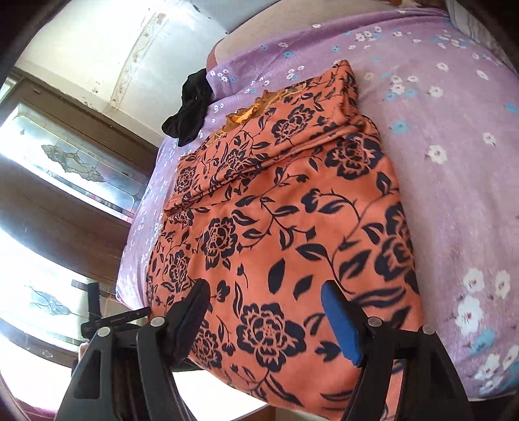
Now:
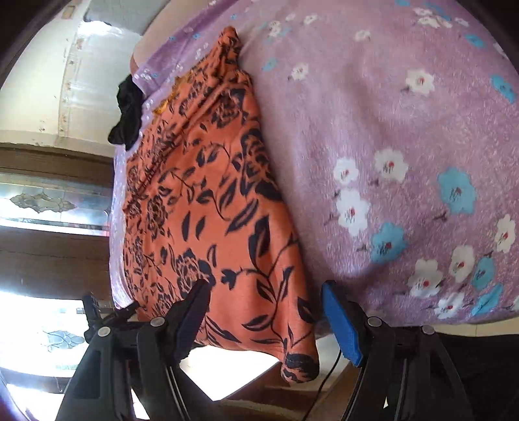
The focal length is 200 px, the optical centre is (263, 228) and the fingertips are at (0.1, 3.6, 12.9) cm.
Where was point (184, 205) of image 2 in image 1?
[274, 248]
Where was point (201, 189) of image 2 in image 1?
[307, 240]
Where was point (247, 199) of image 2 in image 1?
[389, 283]
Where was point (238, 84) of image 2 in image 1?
[367, 134]
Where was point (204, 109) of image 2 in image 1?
[314, 143]
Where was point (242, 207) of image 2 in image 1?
[376, 287]
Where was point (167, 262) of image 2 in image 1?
[227, 301]
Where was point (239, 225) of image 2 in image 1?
[365, 303]
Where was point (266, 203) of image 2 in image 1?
[412, 295]
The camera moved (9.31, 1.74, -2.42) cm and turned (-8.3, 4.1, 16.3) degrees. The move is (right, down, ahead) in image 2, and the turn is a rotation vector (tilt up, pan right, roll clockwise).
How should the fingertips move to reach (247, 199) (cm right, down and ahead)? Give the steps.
Match in image 1: (389, 283)
Lens distortion: too large to triangulate
Estimated depth ≈ 15.2 cm
Right of the camera = (x - centre x) · depth / focal length = (247 - 263) · 15.2 / 200 = -1.2 cm
Down from the camera = (y - centre y) · depth / focal length = (199 - 228) · 15.2 / 200 = -2.2 cm
Offset = (right, down, depth) - fingertips = (-1.2, -2.2, 15.2) - (0.1, 3.6, 12.9) = (-1.3, -5.8, 2.3) cm
Between the fingers? no
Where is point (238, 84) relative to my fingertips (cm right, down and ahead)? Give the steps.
Match in image 1: (367, 134)
Lens distortion: too large to triangulate
Estimated depth ≈ 18.5 cm
Right of the camera ≈ -2.8 cm
Down from the camera ≈ -16.7 cm
Offset = (right, down, depth) - fingertips = (-2.8, -16.7, 18.5) - (0.1, 3.6, 12.9) = (-2.9, -20.3, 5.6) cm
Between the fingers? no
